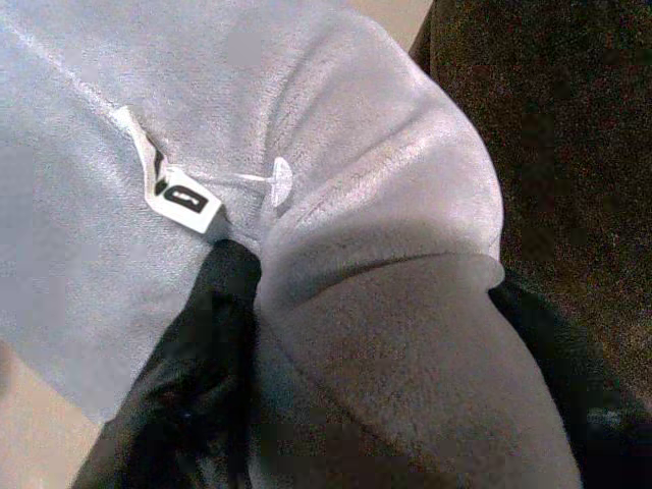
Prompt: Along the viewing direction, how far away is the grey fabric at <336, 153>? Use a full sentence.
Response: Along the camera's viewing axis, the grey fabric at <336, 153> is 8.6 centimetres out.

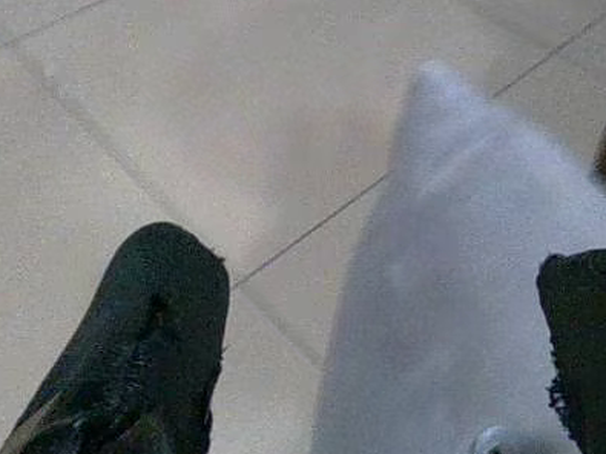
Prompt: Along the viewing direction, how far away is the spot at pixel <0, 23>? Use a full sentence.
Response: Along the camera's viewing axis, the spot at pixel <0, 23> is 91.1 centimetres out.

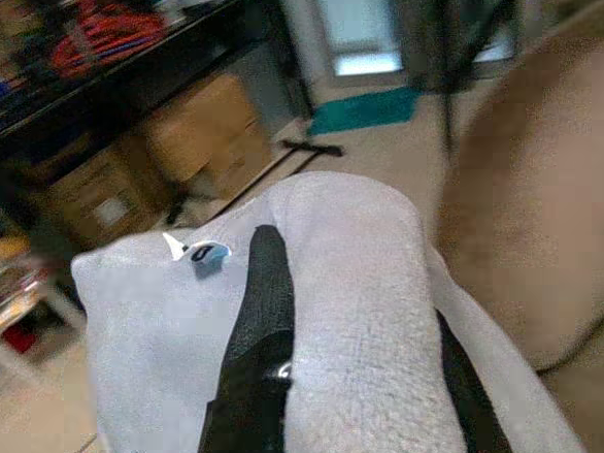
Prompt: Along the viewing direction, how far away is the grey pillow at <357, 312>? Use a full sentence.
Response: Along the camera's viewing axis, the grey pillow at <357, 312> is 5.9 centimetres out.

